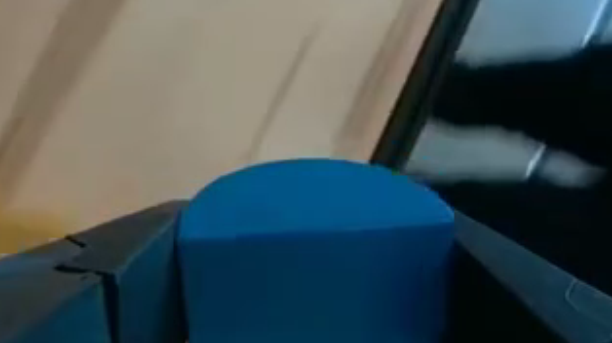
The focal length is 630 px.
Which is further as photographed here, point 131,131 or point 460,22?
point 460,22

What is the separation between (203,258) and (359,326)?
0.085 ft

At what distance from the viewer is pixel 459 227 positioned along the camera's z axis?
3.74 inches

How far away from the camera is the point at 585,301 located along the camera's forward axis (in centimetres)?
7.5

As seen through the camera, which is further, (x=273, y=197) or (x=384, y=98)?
(x=384, y=98)

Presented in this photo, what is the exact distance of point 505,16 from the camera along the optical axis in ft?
1.018

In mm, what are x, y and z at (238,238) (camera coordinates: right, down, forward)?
(-10, 9, 89)

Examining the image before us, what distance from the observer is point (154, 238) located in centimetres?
8.3

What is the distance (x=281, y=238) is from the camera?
9.0 cm

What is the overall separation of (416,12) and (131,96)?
13.7cm

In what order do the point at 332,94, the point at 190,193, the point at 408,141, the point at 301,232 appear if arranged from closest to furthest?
the point at 301,232 < the point at 190,193 < the point at 332,94 < the point at 408,141

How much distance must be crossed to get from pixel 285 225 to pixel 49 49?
12.4 cm

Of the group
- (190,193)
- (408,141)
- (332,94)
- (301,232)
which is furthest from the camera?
(408,141)

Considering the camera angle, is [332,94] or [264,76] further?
[332,94]

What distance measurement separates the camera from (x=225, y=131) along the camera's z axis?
22.9cm

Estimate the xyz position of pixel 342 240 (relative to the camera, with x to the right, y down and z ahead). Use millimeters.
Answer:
(5, 10, 91)

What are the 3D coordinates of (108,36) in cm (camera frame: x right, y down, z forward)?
(-6.2, -4.2, 19.1)

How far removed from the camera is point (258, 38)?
228mm

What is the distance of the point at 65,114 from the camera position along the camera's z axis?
189mm

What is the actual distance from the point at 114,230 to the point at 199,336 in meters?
0.022

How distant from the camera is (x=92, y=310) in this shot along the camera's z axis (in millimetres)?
62

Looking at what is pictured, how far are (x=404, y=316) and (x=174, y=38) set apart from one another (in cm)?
14.1

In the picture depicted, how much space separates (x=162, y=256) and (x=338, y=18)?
0.606 ft
